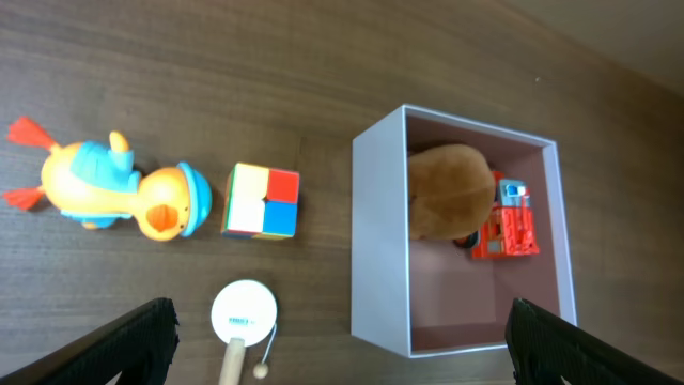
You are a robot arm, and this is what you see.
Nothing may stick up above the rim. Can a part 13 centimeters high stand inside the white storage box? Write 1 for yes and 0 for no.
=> 0
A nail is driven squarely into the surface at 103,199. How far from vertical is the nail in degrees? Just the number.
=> 38
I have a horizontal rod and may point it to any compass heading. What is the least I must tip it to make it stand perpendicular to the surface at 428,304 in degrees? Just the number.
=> 89
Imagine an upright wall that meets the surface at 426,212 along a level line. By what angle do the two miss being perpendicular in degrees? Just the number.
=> 47
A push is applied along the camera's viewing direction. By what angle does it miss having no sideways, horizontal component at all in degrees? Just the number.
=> 27
